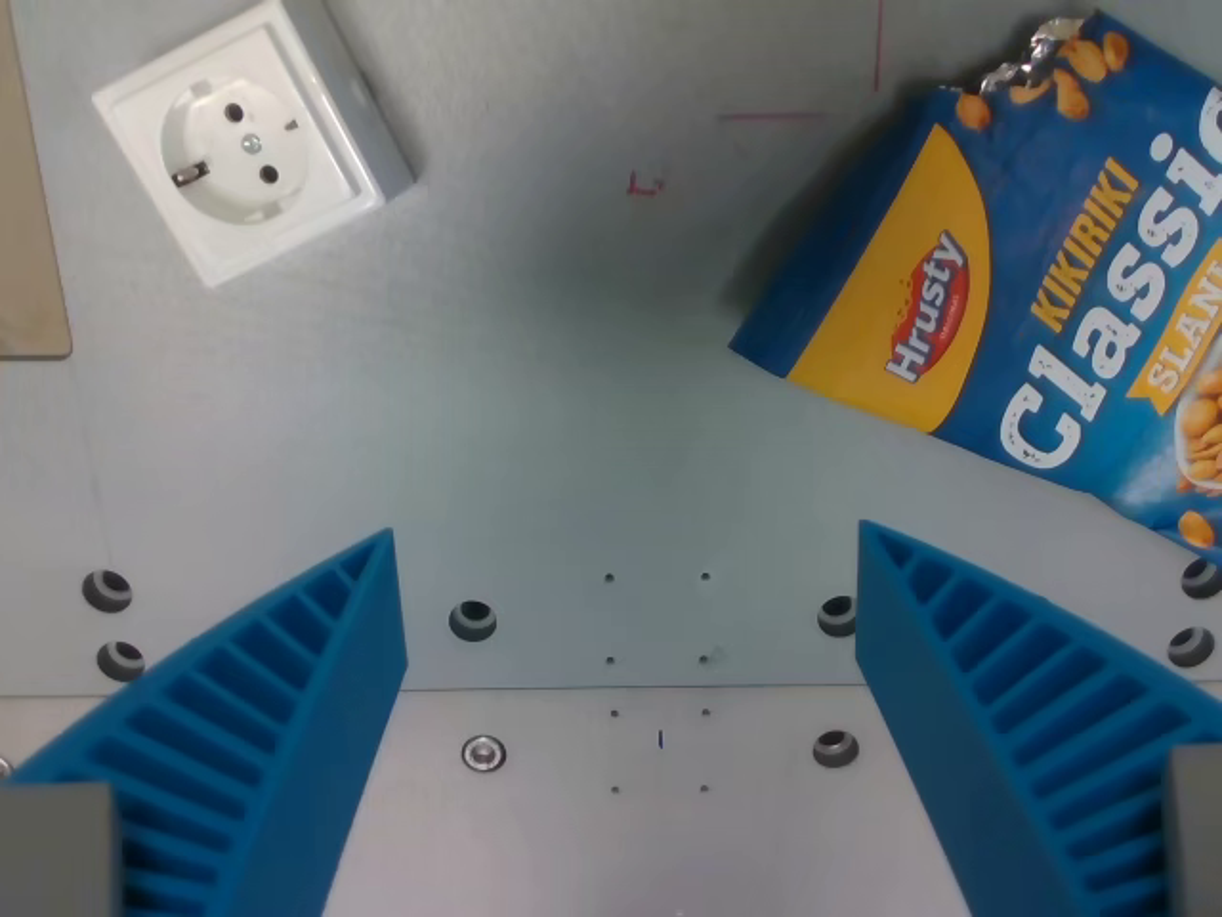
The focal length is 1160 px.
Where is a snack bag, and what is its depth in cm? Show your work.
Position in the image: (1012, 287)
Endpoints: (977, 453), (1156, 47)
Apparent span = sqrt((1156 - 977)^2 + (453 - 47)^2) = 444 px
Physical span: about 13.0 cm
Depth = focal length * physical span / apparent span = 1160 * 13.0 / 444 = 34.0 cm
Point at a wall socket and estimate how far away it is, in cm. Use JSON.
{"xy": [252, 138], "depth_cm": 33.6}
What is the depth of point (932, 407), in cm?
37.7
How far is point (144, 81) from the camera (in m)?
0.32
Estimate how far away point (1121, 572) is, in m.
0.44
